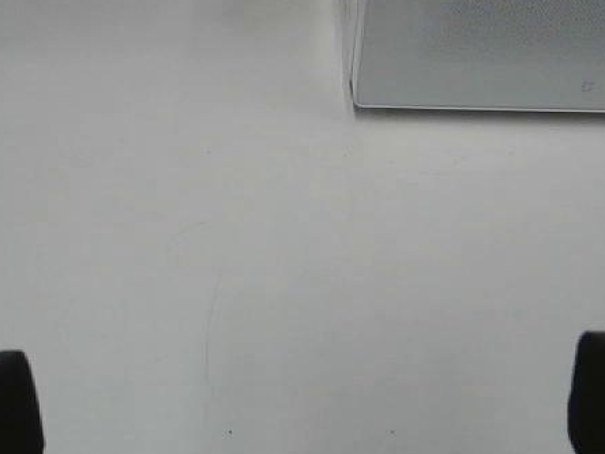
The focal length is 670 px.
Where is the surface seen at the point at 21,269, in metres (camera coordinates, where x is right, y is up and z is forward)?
(-0.181, -0.027, 0.437)

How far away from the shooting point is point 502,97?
518mm

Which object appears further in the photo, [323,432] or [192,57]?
[192,57]

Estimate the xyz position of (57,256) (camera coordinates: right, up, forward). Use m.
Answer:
(-0.160, -0.020, 0.444)

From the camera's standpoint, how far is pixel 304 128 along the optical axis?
52.8 cm

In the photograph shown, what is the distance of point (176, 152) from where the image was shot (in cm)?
51.0

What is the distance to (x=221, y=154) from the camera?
0.508 metres

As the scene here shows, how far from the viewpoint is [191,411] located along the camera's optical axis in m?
0.375

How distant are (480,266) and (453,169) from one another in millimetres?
89

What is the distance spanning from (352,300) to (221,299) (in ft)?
0.271

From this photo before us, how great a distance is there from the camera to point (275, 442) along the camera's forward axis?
363 millimetres

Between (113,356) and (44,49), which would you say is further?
(44,49)

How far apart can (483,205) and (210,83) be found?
0.245 metres

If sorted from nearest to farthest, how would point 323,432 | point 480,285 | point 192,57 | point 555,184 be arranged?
point 323,432 → point 480,285 → point 555,184 → point 192,57

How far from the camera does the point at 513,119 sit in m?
0.536

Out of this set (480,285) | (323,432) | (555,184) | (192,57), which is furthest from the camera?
(192,57)

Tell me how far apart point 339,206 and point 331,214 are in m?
0.010

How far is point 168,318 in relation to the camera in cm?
41.4

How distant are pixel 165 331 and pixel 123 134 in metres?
0.185

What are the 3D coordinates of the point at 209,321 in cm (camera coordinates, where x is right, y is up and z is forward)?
(-5.7, -5.8, 41.3)

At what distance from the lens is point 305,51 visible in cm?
59.4

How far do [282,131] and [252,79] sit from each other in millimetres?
69
